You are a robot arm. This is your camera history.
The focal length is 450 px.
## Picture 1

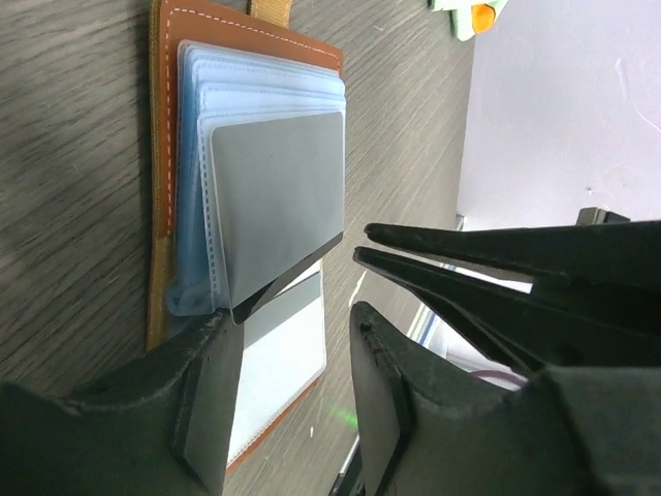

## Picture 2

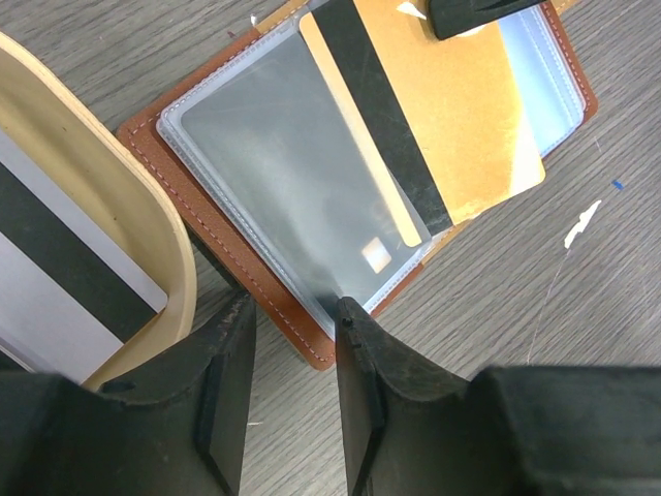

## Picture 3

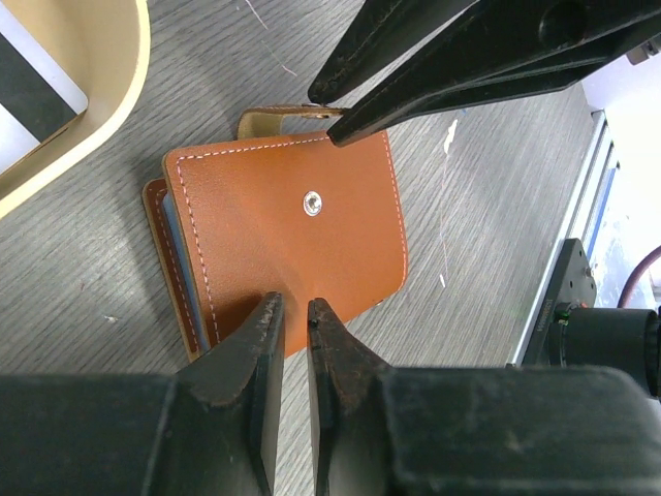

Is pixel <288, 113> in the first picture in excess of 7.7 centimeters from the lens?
yes
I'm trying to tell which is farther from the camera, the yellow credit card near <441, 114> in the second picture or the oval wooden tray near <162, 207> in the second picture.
the yellow credit card
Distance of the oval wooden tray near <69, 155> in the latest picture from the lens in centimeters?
8.4 centimeters
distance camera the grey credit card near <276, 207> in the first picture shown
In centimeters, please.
14.2 centimeters
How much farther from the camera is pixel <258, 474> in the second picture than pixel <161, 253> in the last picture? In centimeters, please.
2.2 centimeters
